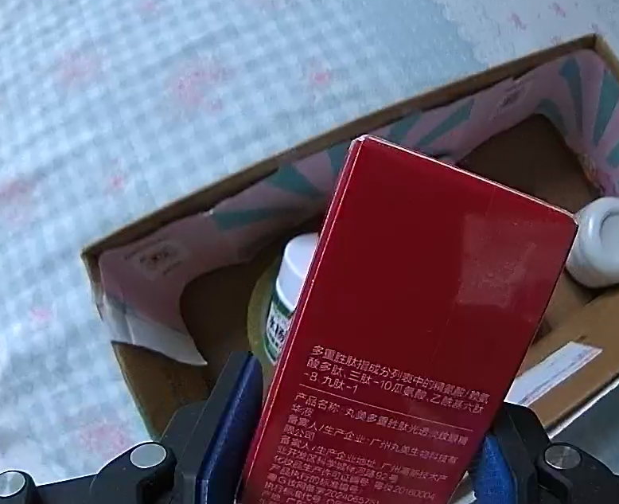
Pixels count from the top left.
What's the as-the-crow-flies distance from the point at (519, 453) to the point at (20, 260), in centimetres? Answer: It's about 34.3 centimetres.
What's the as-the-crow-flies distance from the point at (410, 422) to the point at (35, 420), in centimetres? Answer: It's about 30.1 centimetres.
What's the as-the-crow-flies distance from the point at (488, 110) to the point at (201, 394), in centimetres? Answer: It's about 23.0 centimetres.
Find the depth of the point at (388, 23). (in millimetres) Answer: I'd estimate 351 millimetres.
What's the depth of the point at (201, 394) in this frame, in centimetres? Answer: 26.0 centimetres, roughly.
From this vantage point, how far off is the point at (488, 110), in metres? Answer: That's 0.261 metres.
